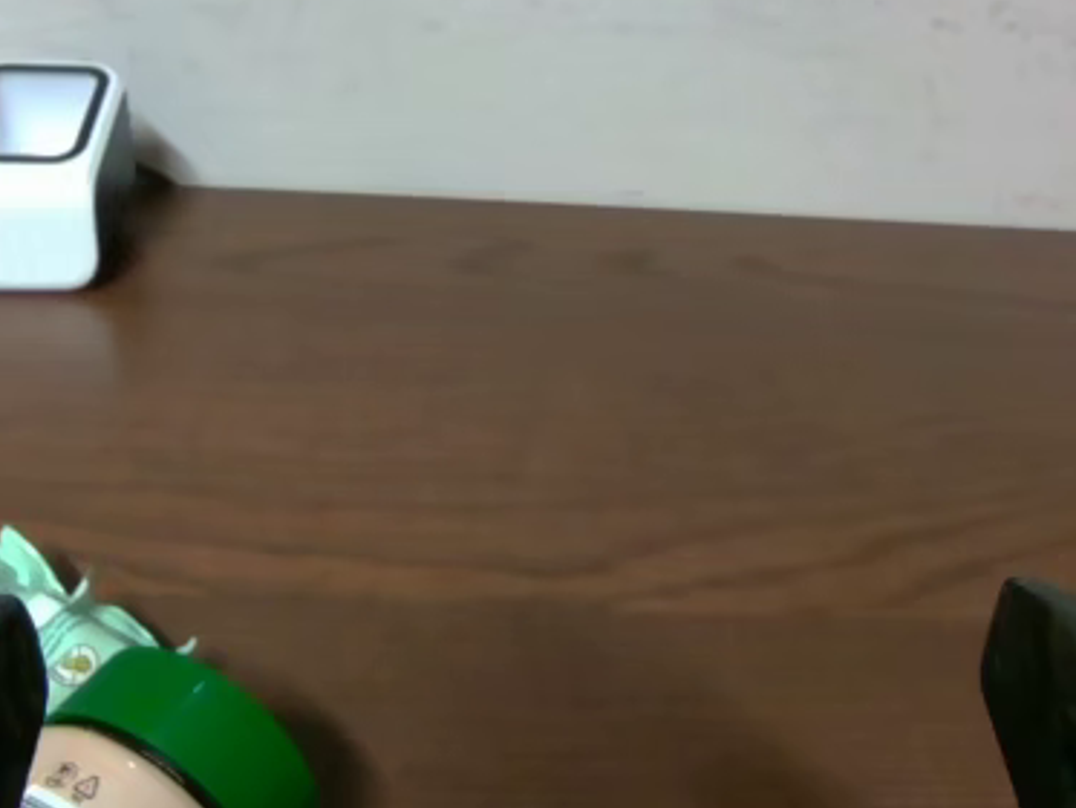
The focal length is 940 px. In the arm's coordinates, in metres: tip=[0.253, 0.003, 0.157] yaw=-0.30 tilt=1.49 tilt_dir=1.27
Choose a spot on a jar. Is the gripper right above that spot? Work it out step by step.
Jar: pixel (168, 769)
Spot straight below the gripper: below the image
Gap right in the image ~ -0.065 m
Gap up in the image ~ 0.061 m
Image right, in the arm's axes = (cos(yaw), sin(yaw)) = (cos(-0.30), sin(-0.30)) = (0.955, -0.296)
Image up, in the arm's axes = (-sin(yaw), cos(yaw)) = (0.296, 0.955)
Move = gap right * image right + gap up * image up = -0.065 * (0.955, -0.296) + 0.061 * (0.296, 0.955) = (-0.044, 0.077) m
New position = tip + move = (0.253, 0.003) + (-0.044, 0.077) = (0.209, 0.080) m
Distance to move = sqrt((-0.044)**2 + 0.077**2) = 0.089 m
Lined up (within 0.02 m)? 0.089 >= 0.02, so no
